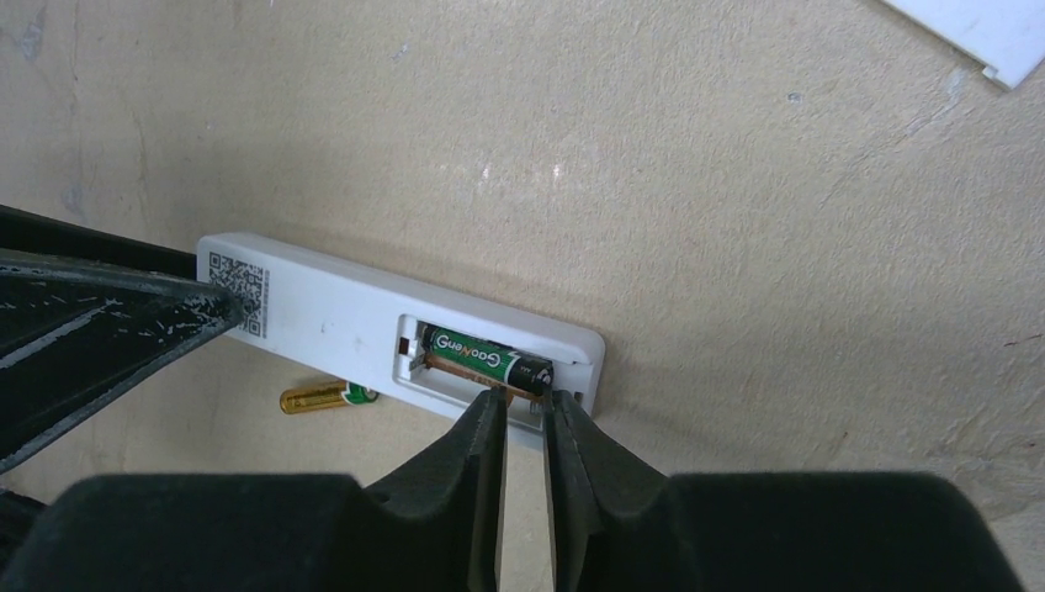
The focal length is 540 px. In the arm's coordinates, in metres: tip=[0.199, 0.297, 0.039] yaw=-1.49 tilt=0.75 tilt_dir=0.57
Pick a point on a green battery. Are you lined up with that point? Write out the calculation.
Green battery: pixel (484, 354)
Where the gripper would land if lowered straight down: (530, 394)
Error right in the picture ≈ -0.014 m
Error up in the picture ≈ 0.009 m
Picture right, in the arm's axes = (cos(yaw), sin(yaw)) = (cos(-1.49), sin(-1.49)) = (0.081, -0.997)
Picture up, in the arm's axes = (-sin(yaw), cos(yaw)) = (0.997, 0.081)
Move = error right × picture right + error up × picture up = -0.014 × (0.081, -0.997) + 0.009 × (0.997, 0.081) = (0.008, 0.015) m
New position = tip + move = (0.199, 0.297) + (0.008, 0.015) = (0.207, 0.312) m
Distance to move = √(0.008² + 0.015²) = 0.017 m
Lined up (within 0.02 m)? 0.017 < 0.02, so yes
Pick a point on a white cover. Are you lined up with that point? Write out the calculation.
White cover: pixel (975, 31)
Where the gripper would land if lowered straight down: (530, 394)
Error right in the picture ≈ 0.099 m
Error up in the picture ≈ 0.089 m
Picture right, in the arm's axes = (cos(yaw), sin(yaw)) = (cos(-1.49), sin(-1.49)) = (0.081, -0.997)
Picture up, in the arm's axes = (-sin(yaw), cos(yaw)) = (0.997, 0.081)
Move = error right × picture right + error up × picture up = 0.099 × (0.081, -0.997) + 0.089 × (0.997, 0.081) = (0.097, -0.091) m
New position = tip + move = (0.199, 0.297) + (0.097, -0.091) = (0.296, 0.206) m
Distance to move = √(0.097² + (-0.091)²) = 0.133 m
Lined up (within 0.02 m)? 0.133 ≥ 0.02, so no
